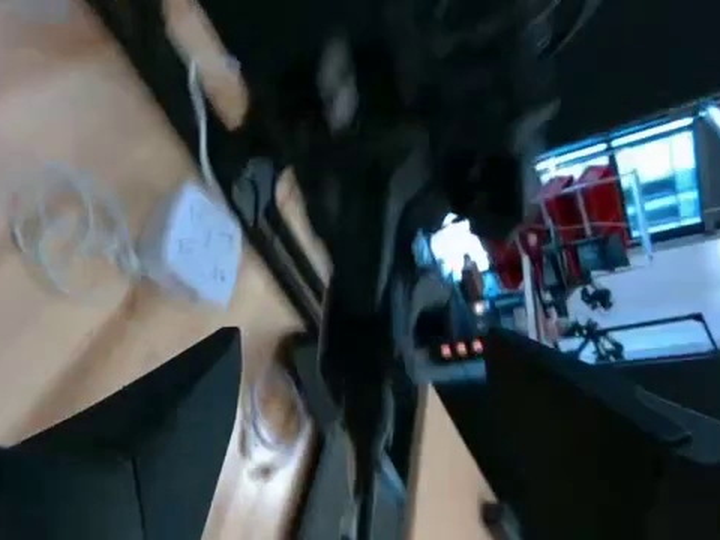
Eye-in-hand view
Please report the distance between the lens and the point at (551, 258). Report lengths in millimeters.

I'd say 4471 millimeters.

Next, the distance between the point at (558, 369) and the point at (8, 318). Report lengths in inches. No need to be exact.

It comes to 15 inches.

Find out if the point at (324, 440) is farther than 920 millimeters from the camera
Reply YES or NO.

NO

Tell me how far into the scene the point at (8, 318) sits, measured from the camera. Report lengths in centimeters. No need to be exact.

34 centimeters.

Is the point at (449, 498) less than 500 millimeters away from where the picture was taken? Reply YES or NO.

NO

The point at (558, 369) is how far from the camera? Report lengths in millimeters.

Maybe 85 millimeters.

